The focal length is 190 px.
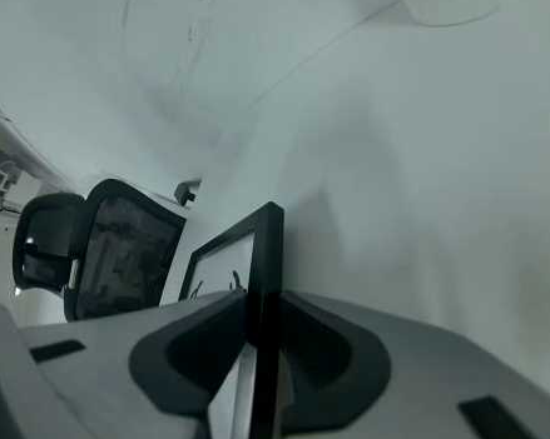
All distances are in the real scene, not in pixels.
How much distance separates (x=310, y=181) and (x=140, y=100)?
49.7 centimetres

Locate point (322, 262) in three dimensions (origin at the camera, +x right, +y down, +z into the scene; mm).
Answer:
(37, 33, 146)

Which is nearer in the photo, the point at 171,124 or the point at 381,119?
the point at 381,119

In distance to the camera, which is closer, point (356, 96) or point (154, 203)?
point (356, 96)

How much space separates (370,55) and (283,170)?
0.572 ft

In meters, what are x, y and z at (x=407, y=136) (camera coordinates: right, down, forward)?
(0.103, -0.060, 0.120)

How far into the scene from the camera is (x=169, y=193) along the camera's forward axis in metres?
1.14

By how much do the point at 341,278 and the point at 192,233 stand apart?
12.33 inches

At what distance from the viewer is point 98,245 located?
1.270 ft

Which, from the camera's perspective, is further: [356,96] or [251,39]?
[251,39]

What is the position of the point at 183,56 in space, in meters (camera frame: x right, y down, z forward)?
(-0.162, -0.290, 0.240)

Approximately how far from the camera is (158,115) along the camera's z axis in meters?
0.41

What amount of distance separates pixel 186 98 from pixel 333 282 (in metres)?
0.45

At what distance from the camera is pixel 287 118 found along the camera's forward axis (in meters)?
0.25

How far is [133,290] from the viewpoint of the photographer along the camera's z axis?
532 millimetres

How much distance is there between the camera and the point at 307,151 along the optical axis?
0.20 meters

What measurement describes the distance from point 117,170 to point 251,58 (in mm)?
1202

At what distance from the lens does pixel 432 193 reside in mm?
100

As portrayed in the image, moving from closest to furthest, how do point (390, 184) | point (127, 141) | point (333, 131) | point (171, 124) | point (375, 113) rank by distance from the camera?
point (390, 184)
point (375, 113)
point (333, 131)
point (171, 124)
point (127, 141)

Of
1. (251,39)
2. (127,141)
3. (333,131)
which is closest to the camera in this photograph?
(333,131)

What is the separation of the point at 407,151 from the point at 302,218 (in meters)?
0.10

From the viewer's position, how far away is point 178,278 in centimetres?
34.6

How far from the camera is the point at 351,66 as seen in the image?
0.578 ft
